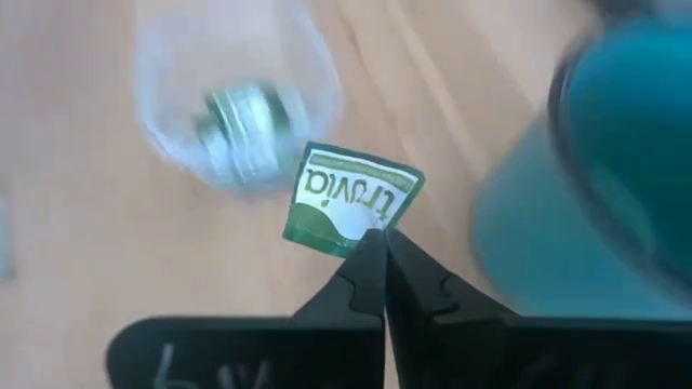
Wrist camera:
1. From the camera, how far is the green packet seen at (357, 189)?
11.5 cm.
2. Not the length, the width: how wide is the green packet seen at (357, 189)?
Roughly 3.6 cm.
